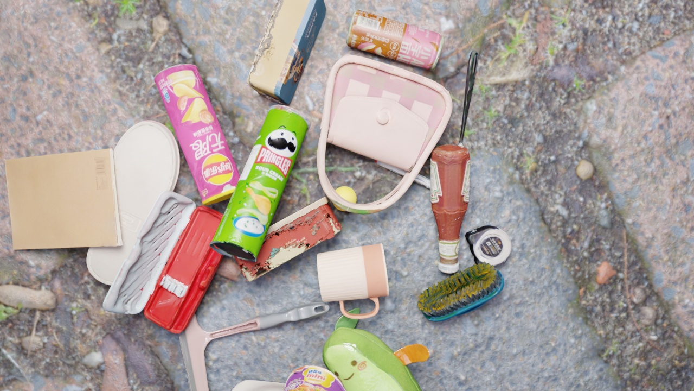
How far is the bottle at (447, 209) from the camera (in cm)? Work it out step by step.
Opposite edges: (449, 144), (449, 273)
Actual size parallel to the image plane ≈ 20.6 cm
Apparent size = 273 - 144 = 129 px
Focal length ≈ 500 px
Depth = focal length × actual size / apparent size = 500 × 20.6 / 129 = 79.8 cm
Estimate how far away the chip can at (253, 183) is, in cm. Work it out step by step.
Opposite edges: (296, 111), (232, 256)
Actual size parallel to the image plane ≈ 23.8 cm
Apparent size = √((296 - 232)² + (256 - 111)²) = 158 px
Depth = focal length × actual size / apparent size = 500 × 23.8 / 158 = 75.3 cm
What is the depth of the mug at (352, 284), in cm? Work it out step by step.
Opposite edges: (355, 246), (355, 319)
Actual size parallel to the image plane ≈ 11.6 cm
Apparent size = 319 - 246 = 73 px
Depth = focal length × actual size / apparent size = 500 × 11.6 / 73 = 79.5 cm
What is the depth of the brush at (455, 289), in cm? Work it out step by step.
Opposite edges: (420, 311), (501, 273)
Actual size parallel to the image plane ≈ 14.5 cm
Apparent size = √((501 - 420)² + (311 - 273)²) = 89 px
Depth = focal length × actual size / apparent size = 500 × 14.5 / 89 = 81.5 cm
